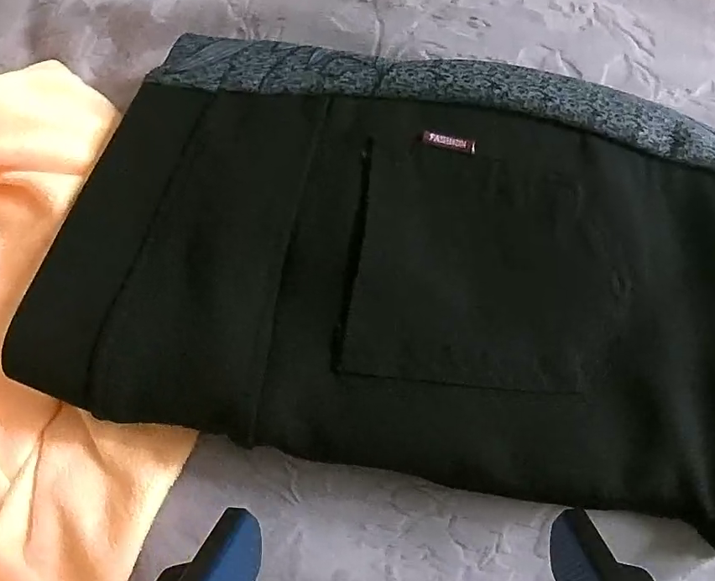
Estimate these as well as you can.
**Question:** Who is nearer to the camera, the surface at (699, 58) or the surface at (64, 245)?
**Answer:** The surface at (64, 245).

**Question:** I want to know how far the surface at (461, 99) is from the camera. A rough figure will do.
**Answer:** 0.22m.

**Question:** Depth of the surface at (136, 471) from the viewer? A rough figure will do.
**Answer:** 0.18m.

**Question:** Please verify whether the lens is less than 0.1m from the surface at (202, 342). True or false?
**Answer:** False.

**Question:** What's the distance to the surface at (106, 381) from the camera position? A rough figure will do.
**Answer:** 0.17m.

